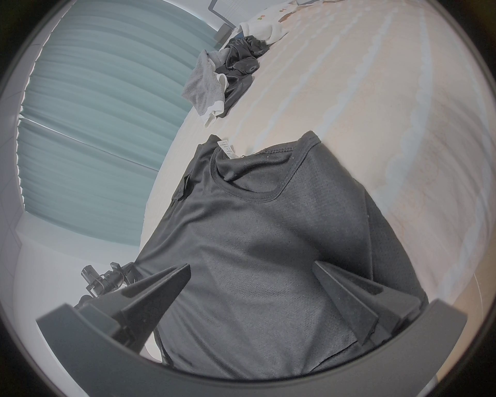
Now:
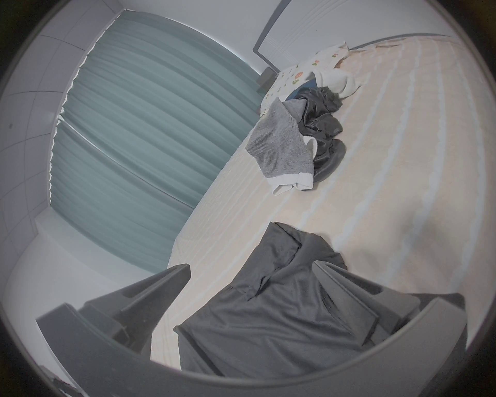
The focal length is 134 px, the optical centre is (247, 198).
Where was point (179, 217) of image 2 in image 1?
[147, 183]
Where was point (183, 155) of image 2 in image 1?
[142, 120]
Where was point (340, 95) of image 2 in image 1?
[267, 42]
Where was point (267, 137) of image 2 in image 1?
[197, 82]
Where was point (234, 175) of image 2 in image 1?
[187, 126]
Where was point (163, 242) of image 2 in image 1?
[136, 212]
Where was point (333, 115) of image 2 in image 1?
[257, 58]
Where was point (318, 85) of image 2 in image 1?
[245, 35]
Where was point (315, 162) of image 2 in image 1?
[226, 92]
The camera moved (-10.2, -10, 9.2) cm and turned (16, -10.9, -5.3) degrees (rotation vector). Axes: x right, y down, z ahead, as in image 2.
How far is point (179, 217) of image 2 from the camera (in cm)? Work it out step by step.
Same point in image 1: (147, 183)
Lens distortion: too large to triangulate
Depth ≈ 162.7 cm
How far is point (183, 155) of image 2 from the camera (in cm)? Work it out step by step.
Same point in image 1: (142, 120)
Lens distortion: too large to triangulate
Depth ≈ 134.4 cm
